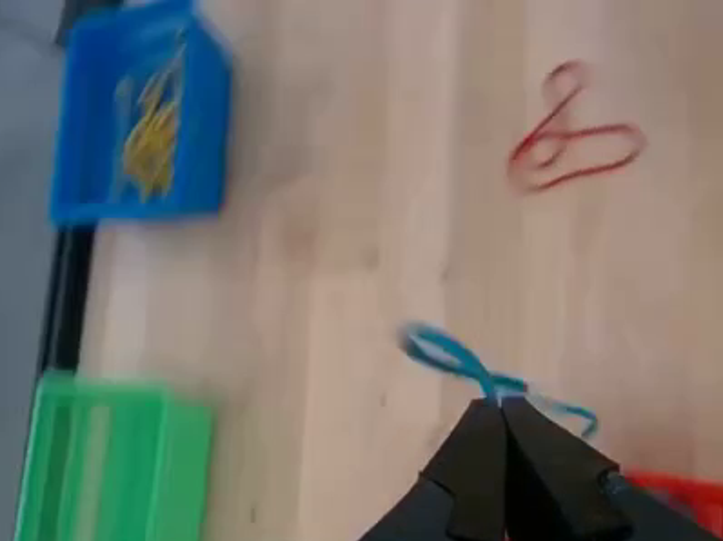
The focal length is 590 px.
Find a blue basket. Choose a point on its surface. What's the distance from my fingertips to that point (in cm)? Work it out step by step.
Where the fingertips would meet: pixel (495, 435), depth ≈ 11.0 cm
Blue basket: pixel (131, 44), depth ≈ 44.1 cm
Forward = object depth - fingertip depth = 44.1 - 11.0 = 33.1 cm
Right of the fingertips ≈ -24.4 cm
Down from the fingertips ≈ -23.7 cm
Total distance = √(forward² + right² + down²) = √(33.1² + (-24.4)² + (-23.7)²) = 47.5 cm
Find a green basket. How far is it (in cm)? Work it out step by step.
Location: (118, 442)
Opposite edges: (21, 496), (199, 521)
Apparent size = √((199 - 21)² + (521 - 496)²) = 180 px
True size ≈ 11.6 cm
Depth = focal length × true size / apparent size = 590 × 11.6 / 180 = 38.0 cm
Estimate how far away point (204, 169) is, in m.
0.40
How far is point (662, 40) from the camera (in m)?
0.34
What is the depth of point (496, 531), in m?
0.06
